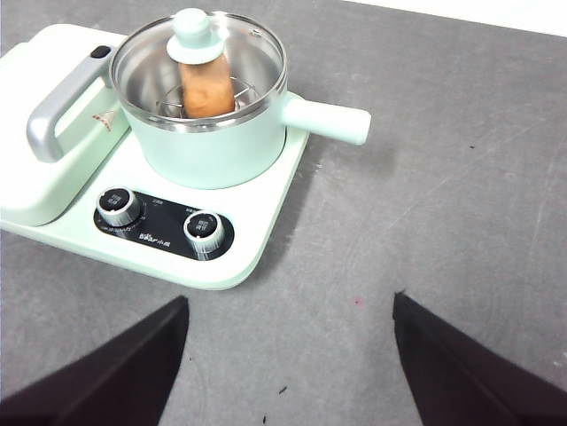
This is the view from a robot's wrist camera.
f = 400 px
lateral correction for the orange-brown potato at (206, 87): Left.
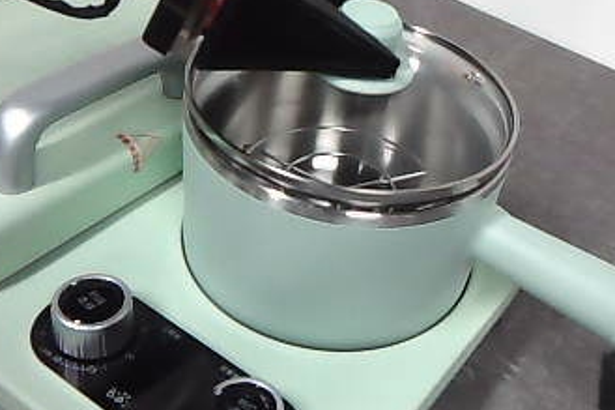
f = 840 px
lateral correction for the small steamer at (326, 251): Left.
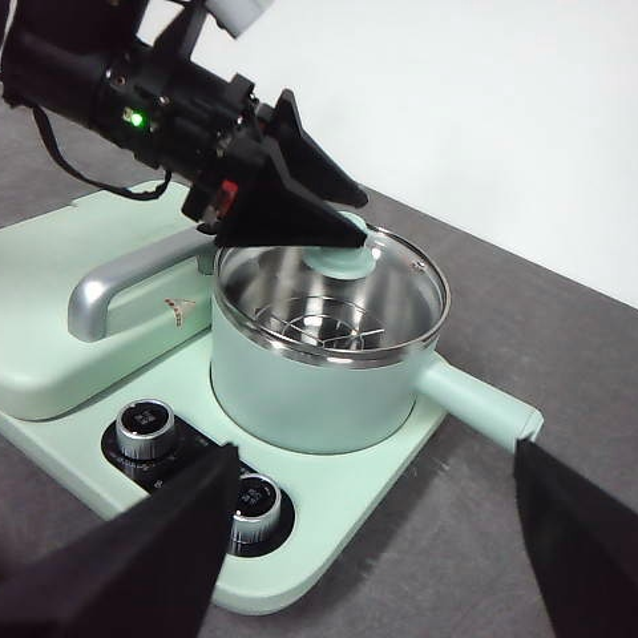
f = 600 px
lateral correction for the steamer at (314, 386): Left.
